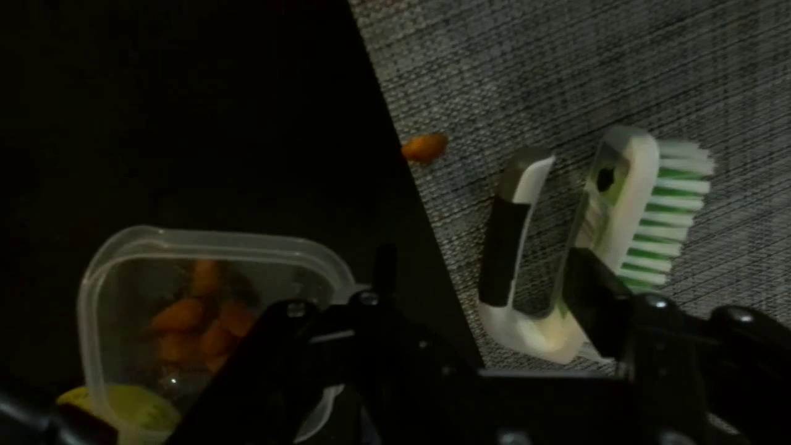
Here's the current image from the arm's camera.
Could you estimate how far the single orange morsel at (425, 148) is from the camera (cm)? 17 centimeters
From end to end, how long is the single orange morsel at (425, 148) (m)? 0.02 meters
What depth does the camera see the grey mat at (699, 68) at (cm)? 18 centimeters
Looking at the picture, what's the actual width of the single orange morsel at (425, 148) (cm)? 1 centimeter
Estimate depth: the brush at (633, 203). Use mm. 159 millimeters
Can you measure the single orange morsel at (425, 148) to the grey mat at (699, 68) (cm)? 11 centimeters
